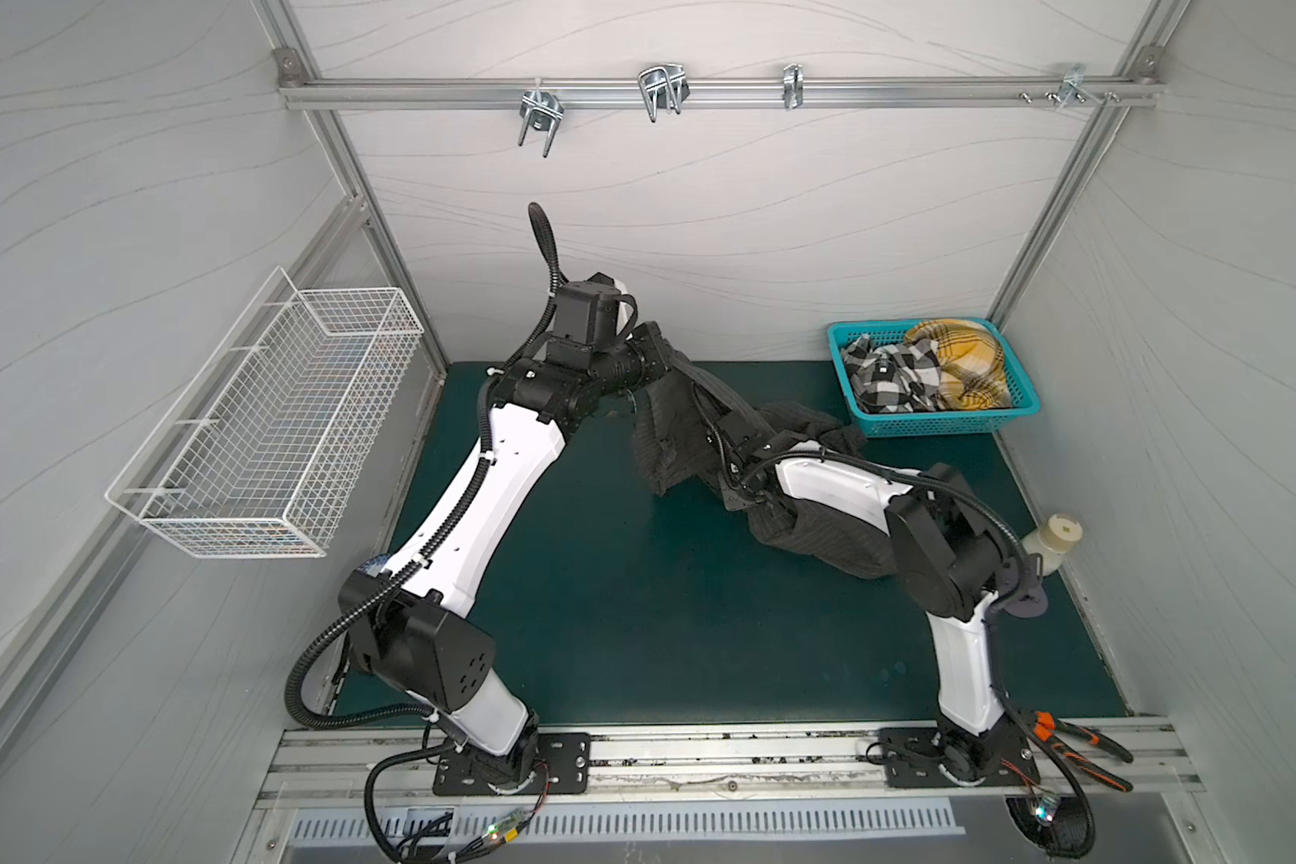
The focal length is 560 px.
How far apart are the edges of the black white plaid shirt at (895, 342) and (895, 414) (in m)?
0.17
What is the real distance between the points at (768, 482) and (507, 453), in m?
0.36
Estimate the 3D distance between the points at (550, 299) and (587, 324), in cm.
4.9
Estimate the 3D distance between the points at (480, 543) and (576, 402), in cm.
15.2
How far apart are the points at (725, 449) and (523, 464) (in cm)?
36.2
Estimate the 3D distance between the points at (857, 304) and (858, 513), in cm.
68.4
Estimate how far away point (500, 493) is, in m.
0.47
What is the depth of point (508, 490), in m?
0.48
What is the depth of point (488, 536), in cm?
46.9
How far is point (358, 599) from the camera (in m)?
0.43
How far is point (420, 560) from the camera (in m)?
0.43
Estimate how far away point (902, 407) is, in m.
1.06
